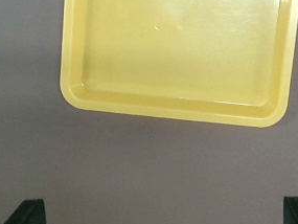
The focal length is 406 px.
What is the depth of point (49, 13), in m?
0.610
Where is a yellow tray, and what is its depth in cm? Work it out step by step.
Position in the image: (180, 34)
Edges: (63, 14), (296, 37)
Span in pixels = √((296 − 63)² + (37 − 14)²) = 234 px
True span ≈ 33.5 cm
Distance from the camera = focal length × true span ÷ span in pixels = 406 × 33.5 ÷ 234 = 58.1 cm
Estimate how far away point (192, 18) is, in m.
0.600
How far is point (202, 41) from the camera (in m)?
0.604
